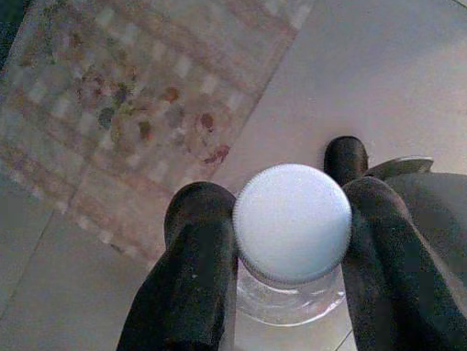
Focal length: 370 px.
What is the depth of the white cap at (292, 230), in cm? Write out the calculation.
Real span ≈ 2.7 cm
Edges: (292, 164), (292, 284)
Apparent span = 284 - 164 = 120 px
Distance = focal length × real span / apparent span = 370 × 2.7 / 120 = 8.3 cm
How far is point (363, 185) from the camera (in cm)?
9.7
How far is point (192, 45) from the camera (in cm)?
61.4
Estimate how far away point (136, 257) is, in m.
0.702
